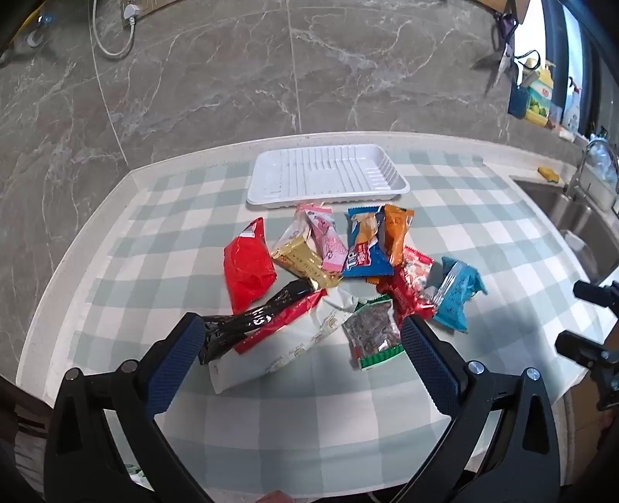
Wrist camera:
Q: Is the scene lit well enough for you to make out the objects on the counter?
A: Yes, the counter is brightly lit and the objects on it are easy to make out.
Q: What's the depth to pixel x=289, y=334? Roughly is fine.
A: 26 centimeters
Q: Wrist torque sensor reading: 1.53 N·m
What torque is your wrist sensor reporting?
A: My wrist sensor is reporting a torque of 1.53 N·m.
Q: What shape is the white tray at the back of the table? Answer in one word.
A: Rectangular
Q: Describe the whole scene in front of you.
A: A pile of colourful snack packets lies on a counter covered with a checked cloth, with a white ribbed tray behind it. A grey marbled wall is at the back, and a metal sink with a faucet is on the right. Dark gripper fingers reach in from the bottom of the view.
